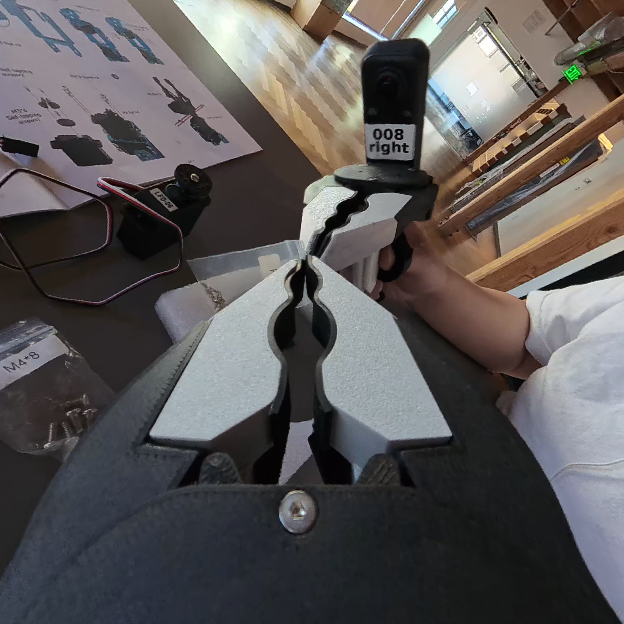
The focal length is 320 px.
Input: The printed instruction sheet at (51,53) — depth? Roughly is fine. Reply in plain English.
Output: It's roughly 204 millimetres from the lens.
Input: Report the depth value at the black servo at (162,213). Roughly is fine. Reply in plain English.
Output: I'd estimate 162 millimetres.
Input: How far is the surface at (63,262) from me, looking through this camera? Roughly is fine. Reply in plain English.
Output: The surface at (63,262) sits about 156 millimetres away.
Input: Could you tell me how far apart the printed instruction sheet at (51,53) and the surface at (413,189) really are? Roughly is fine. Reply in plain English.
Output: Around 267 millimetres.
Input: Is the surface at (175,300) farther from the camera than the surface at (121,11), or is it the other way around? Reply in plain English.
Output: The surface at (121,11) is the more distant one.
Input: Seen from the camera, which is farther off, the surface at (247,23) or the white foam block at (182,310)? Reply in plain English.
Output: The surface at (247,23), by depth.
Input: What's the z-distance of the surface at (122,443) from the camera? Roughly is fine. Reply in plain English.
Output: Looks like 66 millimetres.
